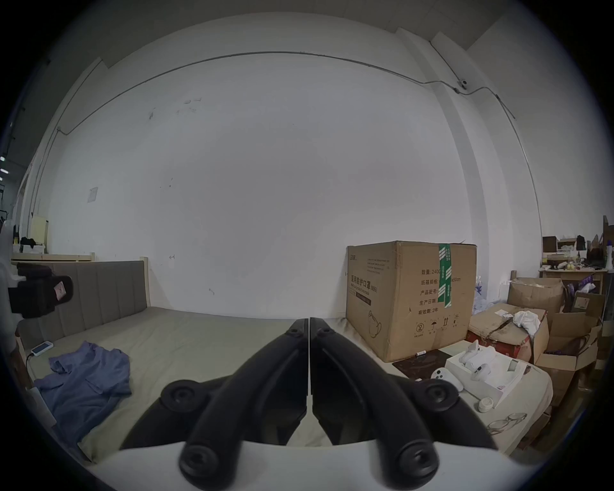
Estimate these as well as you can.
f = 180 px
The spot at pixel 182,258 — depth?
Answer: 1100 millimeters
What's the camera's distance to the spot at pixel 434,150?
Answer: 1353 millimeters
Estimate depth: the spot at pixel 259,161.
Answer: 1183 millimeters
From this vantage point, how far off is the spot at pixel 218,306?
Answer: 1111 millimeters
